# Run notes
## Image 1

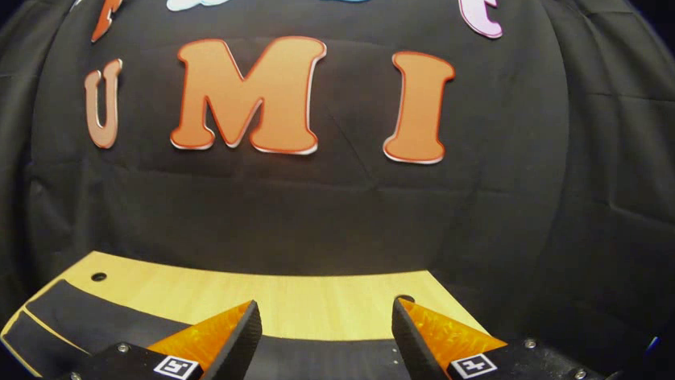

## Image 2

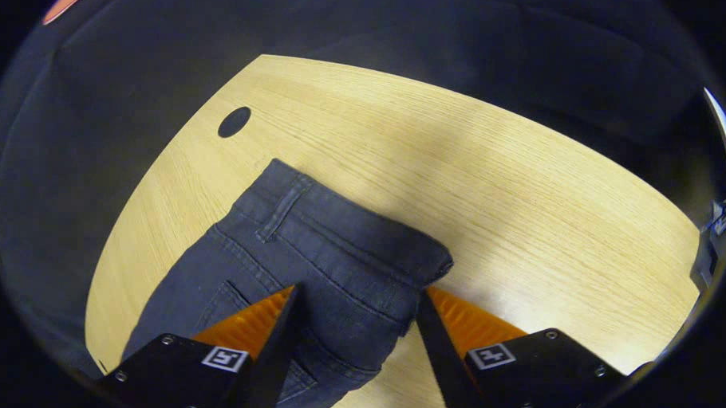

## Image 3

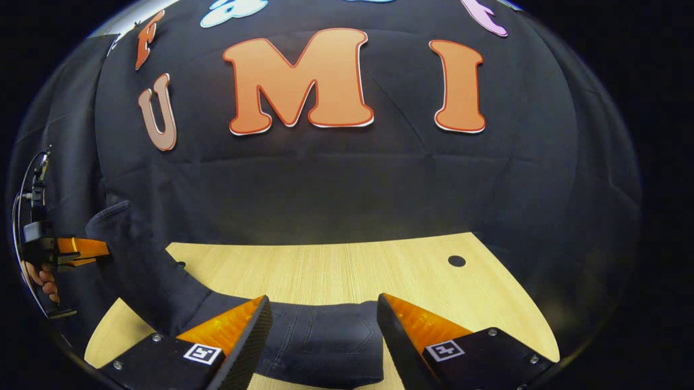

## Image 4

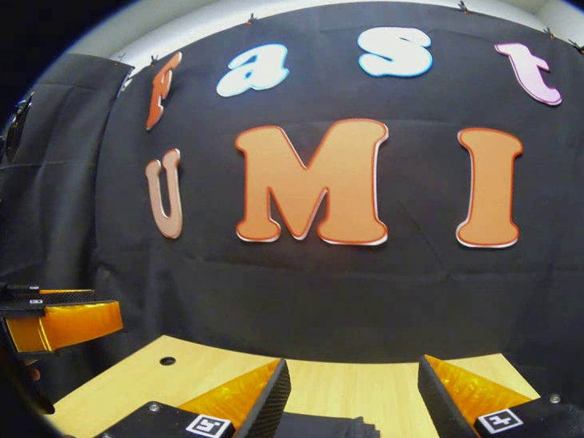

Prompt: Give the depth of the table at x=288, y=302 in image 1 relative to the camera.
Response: 571 millimeters

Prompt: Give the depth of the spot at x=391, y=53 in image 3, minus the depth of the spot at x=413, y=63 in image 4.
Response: -69 millimeters

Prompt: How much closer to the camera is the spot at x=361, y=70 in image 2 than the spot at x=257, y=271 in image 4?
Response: 363 millimeters

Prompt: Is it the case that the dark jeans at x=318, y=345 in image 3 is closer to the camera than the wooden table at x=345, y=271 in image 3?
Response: yes

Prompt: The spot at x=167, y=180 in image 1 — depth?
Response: 571 millimeters

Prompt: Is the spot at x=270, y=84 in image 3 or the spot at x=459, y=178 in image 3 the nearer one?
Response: the spot at x=270, y=84 in image 3

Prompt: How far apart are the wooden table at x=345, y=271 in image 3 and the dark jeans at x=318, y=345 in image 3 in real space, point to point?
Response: 261 millimeters

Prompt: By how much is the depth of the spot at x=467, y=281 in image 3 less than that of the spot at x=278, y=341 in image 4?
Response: 193 millimeters

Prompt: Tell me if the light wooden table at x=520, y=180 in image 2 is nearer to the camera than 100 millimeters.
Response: no

